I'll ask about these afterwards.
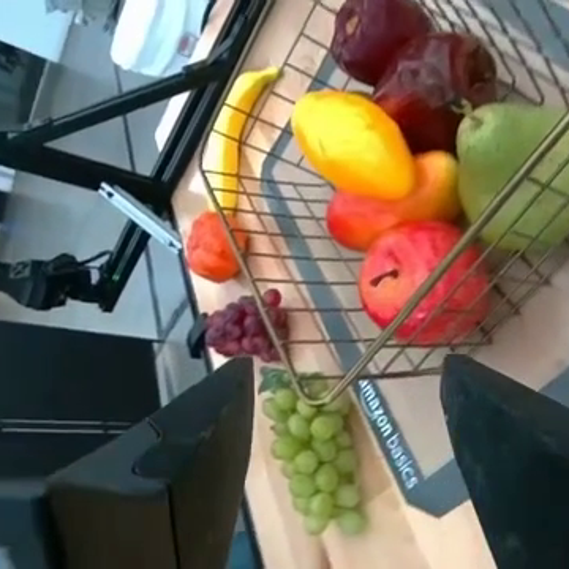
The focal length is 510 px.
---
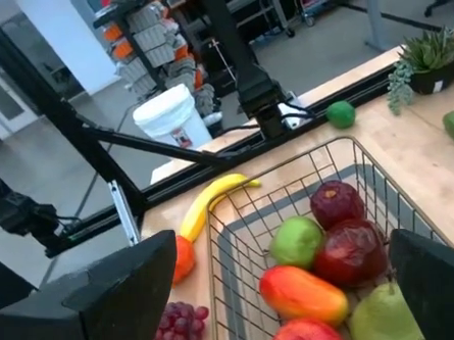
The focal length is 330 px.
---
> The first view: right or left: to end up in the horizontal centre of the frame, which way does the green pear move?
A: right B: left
B
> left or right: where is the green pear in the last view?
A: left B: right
B
